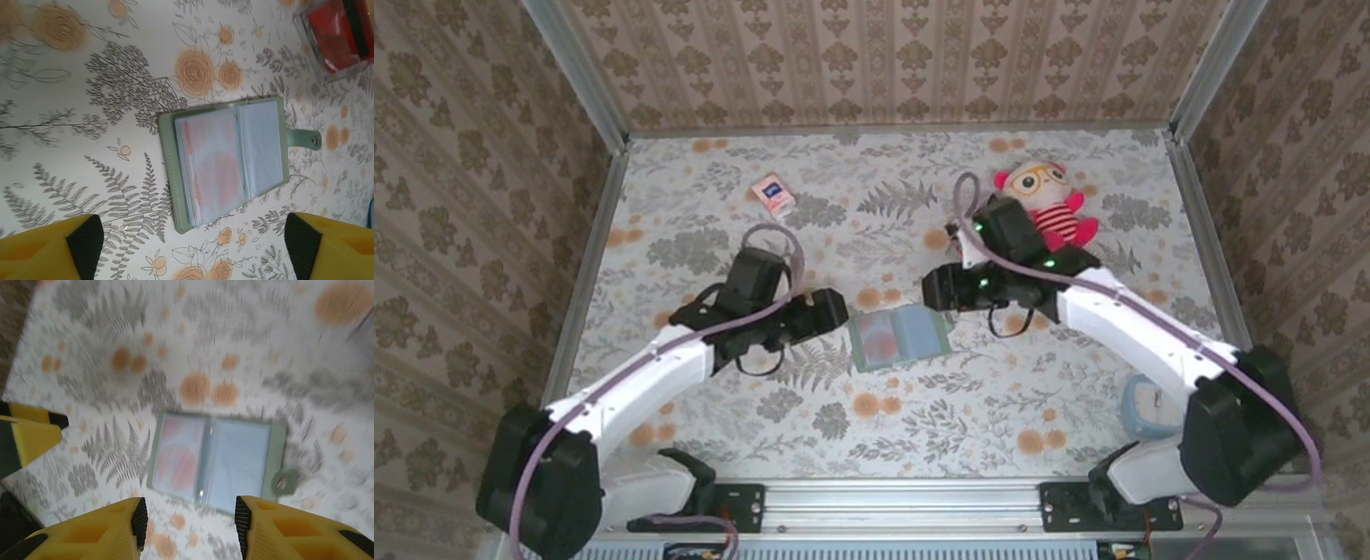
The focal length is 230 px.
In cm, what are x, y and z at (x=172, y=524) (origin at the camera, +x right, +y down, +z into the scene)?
(-2.0, 12.8, 27.7)

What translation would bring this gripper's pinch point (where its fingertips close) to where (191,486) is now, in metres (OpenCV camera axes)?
(0.003, 0.041, 0.169)

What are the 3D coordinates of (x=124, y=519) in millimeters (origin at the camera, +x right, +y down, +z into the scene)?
(-20, 31, 70)

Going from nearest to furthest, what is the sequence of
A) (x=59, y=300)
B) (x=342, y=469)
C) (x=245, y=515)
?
1. (x=245, y=515)
2. (x=342, y=469)
3. (x=59, y=300)

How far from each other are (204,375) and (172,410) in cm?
6.0

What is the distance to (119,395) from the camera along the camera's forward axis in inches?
13.81

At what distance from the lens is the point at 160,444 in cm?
29.1

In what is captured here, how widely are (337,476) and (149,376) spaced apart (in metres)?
0.251

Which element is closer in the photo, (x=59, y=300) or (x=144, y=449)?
(x=144, y=449)

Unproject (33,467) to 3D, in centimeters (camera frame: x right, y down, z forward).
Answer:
(-30.2, 9.3, 44.1)

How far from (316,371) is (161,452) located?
7.63 inches

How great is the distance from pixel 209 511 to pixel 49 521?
0.311m

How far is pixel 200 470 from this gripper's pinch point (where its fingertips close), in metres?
0.168

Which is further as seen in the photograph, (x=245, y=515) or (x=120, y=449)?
(x=120, y=449)

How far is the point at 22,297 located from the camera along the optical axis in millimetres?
567

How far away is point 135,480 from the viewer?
314 mm

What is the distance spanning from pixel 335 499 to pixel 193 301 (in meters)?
0.281

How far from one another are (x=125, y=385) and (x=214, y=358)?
147 mm

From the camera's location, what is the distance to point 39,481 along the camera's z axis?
1.398 feet

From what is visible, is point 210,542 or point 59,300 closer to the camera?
point 210,542

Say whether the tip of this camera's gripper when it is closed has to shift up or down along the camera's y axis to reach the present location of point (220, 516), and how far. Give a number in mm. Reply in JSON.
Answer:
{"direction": "down", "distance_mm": 71}

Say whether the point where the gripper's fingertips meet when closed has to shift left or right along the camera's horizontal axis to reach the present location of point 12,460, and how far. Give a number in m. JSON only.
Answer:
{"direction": "left", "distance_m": 0.134}

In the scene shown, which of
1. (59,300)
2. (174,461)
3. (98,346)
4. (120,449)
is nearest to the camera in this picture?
(174,461)

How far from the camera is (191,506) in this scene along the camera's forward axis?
0.268m

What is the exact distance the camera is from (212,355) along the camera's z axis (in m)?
0.280

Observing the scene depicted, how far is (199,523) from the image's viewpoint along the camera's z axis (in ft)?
0.854

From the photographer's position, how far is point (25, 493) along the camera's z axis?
0.444 meters
